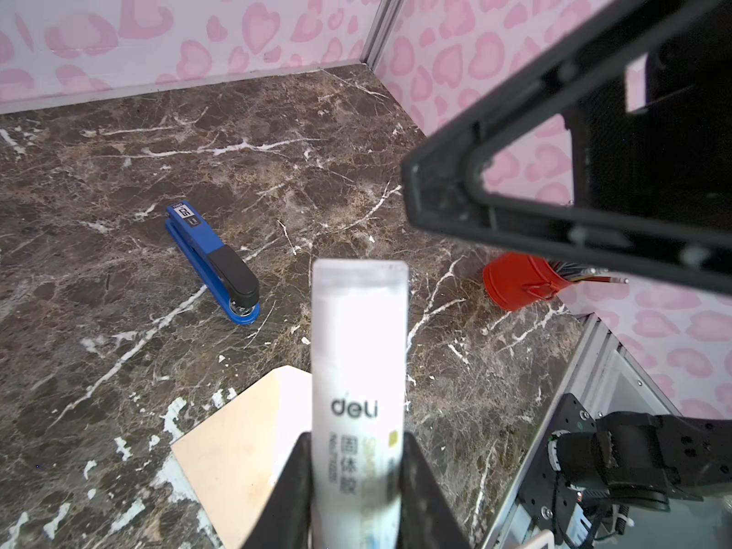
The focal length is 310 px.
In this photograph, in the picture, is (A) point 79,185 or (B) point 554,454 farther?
(B) point 554,454

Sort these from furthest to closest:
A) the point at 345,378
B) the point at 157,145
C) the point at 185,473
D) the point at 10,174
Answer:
the point at 157,145 → the point at 10,174 → the point at 185,473 → the point at 345,378

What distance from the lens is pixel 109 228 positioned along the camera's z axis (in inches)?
13.14

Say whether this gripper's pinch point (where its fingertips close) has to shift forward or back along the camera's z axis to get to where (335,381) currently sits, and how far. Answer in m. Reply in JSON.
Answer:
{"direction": "back", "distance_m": 0.023}

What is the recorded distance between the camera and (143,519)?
0.252 m

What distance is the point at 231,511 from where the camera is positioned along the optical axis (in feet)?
0.910

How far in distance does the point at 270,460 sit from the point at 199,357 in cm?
12.3

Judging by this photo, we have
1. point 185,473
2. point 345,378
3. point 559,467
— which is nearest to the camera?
point 345,378

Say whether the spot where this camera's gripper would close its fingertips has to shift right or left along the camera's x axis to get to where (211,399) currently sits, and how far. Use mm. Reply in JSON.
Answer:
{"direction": "left", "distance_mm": 154}

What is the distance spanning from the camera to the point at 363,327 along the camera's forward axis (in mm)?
71

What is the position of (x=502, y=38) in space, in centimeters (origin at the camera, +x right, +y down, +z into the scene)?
(24.5, -39.8, 56.3)

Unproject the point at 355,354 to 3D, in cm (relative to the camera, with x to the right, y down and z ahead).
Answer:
(-0.3, 1.7, 7.1)

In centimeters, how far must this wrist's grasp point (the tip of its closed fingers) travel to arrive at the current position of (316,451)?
2.4

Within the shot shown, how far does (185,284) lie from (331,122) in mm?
377

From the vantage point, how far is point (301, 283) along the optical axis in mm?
404

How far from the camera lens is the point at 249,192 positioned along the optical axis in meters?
0.428

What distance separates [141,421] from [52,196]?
25.3cm

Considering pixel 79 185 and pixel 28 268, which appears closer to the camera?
pixel 28 268

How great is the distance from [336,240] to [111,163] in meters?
0.294

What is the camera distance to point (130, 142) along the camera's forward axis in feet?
1.263

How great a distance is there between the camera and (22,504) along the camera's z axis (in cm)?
22.7

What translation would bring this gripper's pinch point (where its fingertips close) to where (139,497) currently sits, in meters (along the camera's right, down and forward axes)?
(-0.191, 0.129, 0.162)

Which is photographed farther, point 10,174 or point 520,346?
point 520,346

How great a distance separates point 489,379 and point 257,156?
1.540 feet

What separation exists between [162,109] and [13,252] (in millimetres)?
249

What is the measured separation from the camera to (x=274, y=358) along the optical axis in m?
0.351

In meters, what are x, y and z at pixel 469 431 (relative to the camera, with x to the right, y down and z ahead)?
(0.137, 0.197, 0.417)
